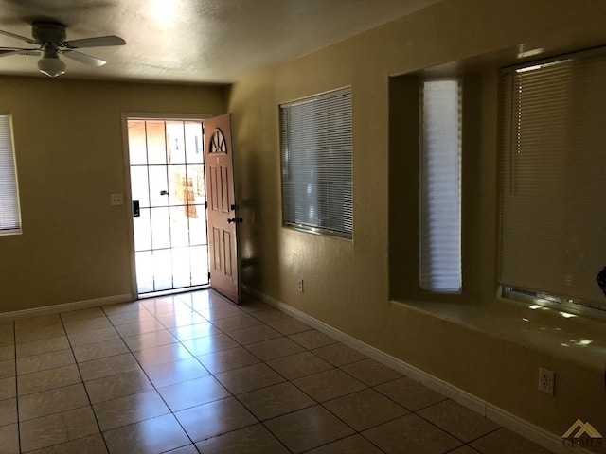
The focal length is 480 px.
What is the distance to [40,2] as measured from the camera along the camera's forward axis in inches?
100

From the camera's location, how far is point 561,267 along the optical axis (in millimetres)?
2568

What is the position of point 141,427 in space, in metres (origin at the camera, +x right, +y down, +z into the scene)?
(-0.90, 1.11, 2.68)

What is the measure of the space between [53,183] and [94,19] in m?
2.46

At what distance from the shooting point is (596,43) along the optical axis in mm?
2260

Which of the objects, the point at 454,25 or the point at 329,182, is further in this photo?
the point at 329,182

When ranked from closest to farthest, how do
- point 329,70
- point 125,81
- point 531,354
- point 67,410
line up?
point 531,354 → point 67,410 → point 329,70 → point 125,81

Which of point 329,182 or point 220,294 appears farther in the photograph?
point 220,294

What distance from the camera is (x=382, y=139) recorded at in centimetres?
324

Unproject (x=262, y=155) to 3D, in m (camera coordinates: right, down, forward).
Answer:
(-0.41, -0.72, 4.86)

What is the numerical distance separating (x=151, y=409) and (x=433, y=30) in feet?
9.09

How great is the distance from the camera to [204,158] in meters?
5.59

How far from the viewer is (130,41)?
3395mm

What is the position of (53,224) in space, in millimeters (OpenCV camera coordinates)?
(-2509, -24, 4855)

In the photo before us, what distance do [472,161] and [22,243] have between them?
422cm

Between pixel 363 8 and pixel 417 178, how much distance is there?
3.71 ft

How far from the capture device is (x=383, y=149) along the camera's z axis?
3227mm

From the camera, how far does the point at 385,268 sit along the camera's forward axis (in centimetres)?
330

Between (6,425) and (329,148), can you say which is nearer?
(6,425)

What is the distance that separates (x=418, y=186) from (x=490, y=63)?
2.92 feet

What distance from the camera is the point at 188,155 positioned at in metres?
6.55

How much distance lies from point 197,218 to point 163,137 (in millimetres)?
1196

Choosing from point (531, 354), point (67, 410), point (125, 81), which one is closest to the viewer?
point (531, 354)
